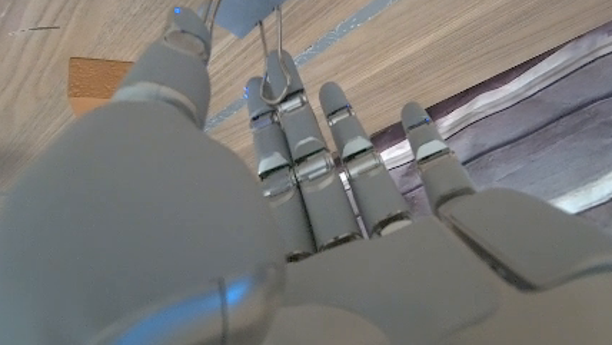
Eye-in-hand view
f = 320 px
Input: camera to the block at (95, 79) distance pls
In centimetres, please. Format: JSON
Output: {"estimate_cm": 29.3}
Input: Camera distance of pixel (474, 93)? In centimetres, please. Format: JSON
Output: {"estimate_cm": 49.6}
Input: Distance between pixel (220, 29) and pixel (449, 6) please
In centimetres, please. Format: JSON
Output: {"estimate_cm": 22.9}
